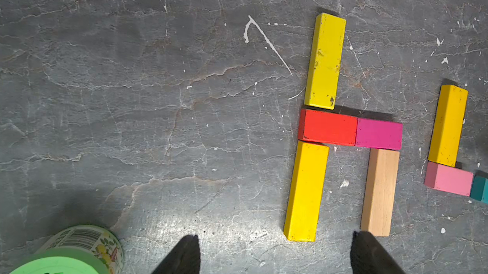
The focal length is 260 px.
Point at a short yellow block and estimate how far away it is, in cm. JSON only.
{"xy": [453, 98], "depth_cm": 31.7}
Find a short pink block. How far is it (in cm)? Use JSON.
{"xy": [447, 179], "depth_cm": 31.3}
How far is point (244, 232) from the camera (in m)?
0.254
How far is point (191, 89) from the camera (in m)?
0.239
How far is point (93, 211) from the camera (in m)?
0.216
